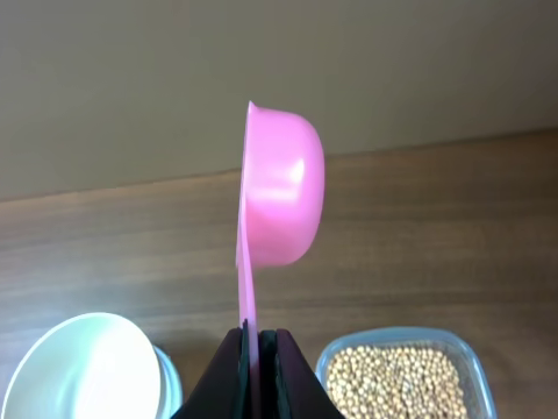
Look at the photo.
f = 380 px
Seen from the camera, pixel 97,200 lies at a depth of 61.9 cm.
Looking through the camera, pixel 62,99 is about 46.0 cm away.
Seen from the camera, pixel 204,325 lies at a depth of 49.3 cm.
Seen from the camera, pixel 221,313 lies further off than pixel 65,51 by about 9.5 cm.
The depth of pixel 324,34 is 41.6 cm.
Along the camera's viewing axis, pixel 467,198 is 54.6 cm out.
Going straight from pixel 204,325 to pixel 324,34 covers 38.4 cm.
